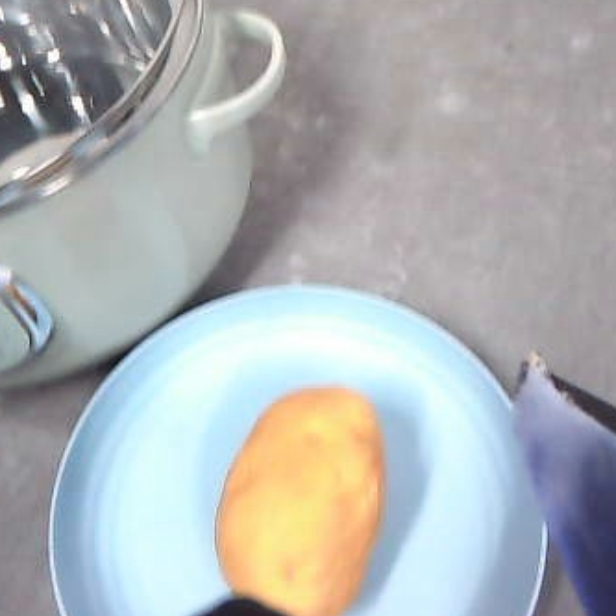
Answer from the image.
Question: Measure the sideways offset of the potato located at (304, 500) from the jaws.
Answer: Right 2.8 centimeters

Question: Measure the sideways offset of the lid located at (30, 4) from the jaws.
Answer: Left 11.1 centimeters

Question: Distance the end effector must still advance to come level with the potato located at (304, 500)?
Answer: Approximately 13.2 centimeters

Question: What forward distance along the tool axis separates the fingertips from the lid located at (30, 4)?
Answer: Approximately 37.1 centimeters

